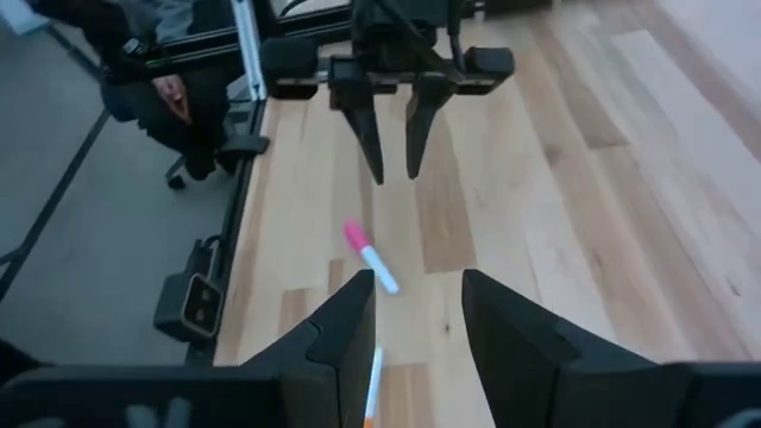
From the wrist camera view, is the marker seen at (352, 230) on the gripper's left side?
Yes
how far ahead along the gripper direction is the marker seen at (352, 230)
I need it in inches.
9.7 inches
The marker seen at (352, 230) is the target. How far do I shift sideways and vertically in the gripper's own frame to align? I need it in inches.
1.6 inches to the left and 3.4 inches down
